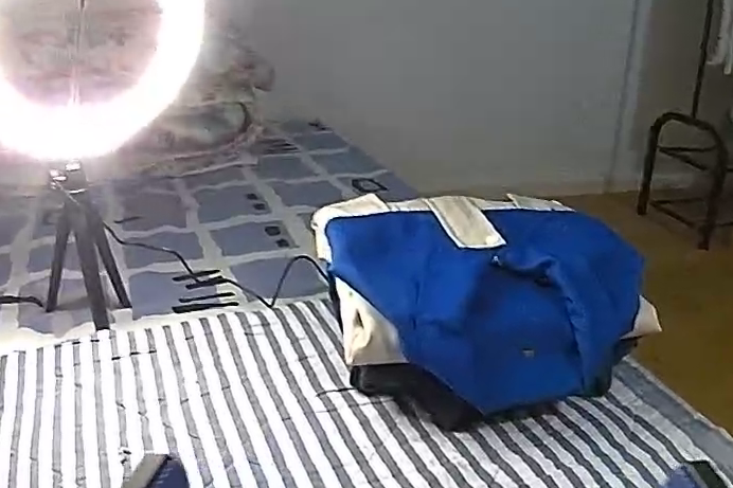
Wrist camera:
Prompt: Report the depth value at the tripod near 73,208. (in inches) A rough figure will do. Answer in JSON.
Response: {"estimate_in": 27}

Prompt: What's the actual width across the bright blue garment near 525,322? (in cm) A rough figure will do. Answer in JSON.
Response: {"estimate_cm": 17}

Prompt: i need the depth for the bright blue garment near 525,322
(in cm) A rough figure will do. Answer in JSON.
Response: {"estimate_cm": 64}

